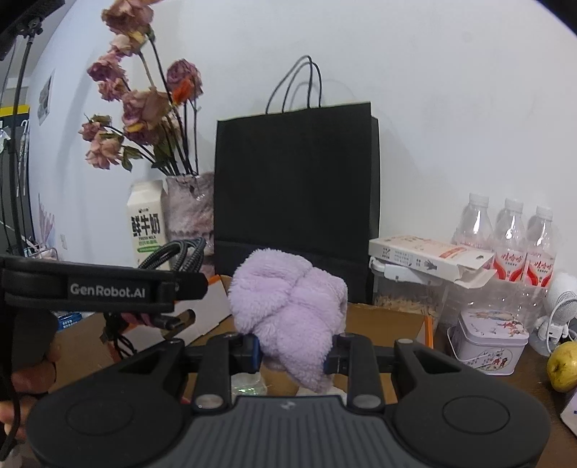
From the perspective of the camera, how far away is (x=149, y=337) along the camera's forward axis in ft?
0.988

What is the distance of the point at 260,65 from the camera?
0.420 metres

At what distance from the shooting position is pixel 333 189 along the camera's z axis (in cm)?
32.2

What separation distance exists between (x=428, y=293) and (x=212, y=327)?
32.0 cm

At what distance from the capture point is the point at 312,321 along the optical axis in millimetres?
106

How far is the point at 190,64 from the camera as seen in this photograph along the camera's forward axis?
0.951ft

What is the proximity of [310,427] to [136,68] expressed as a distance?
36.75 inches

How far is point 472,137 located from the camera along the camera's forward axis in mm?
309

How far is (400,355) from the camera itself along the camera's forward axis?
0.263 feet

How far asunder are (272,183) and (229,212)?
9.0cm

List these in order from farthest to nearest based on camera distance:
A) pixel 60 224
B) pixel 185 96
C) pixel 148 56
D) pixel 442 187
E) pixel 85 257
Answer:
pixel 60 224 > pixel 85 257 > pixel 148 56 > pixel 442 187 > pixel 185 96

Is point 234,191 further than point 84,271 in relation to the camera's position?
Yes

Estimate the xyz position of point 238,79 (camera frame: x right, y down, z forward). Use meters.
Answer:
(-0.103, -0.366, 0.449)

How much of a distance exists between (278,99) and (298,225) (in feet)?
0.852

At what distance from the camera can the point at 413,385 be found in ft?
0.207

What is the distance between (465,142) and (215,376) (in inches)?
17.26

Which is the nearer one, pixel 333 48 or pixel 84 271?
pixel 84 271

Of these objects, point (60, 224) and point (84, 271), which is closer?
point (84, 271)

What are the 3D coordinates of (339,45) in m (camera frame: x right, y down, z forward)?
(0.087, -0.371, 0.349)

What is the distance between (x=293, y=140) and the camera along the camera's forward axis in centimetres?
33.3

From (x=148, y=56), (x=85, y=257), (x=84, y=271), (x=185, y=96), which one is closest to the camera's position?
(x=84, y=271)

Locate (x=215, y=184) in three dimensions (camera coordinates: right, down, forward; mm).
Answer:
(-119, -121, 410)

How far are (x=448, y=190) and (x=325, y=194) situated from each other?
0.674 feet
